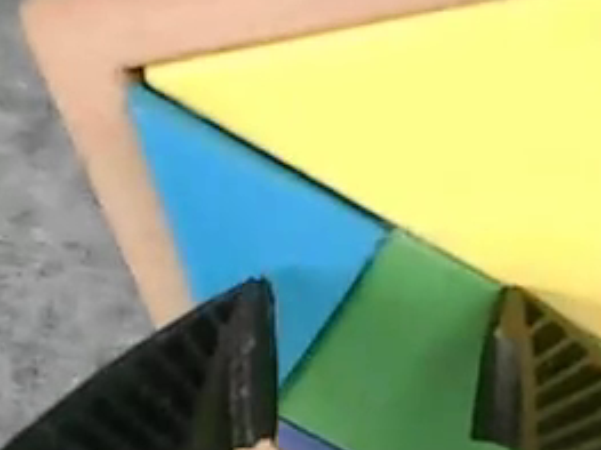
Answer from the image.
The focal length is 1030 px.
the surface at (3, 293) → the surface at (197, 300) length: 0.04 meters
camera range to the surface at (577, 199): 0.12 meters
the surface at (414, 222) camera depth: 0.12 meters
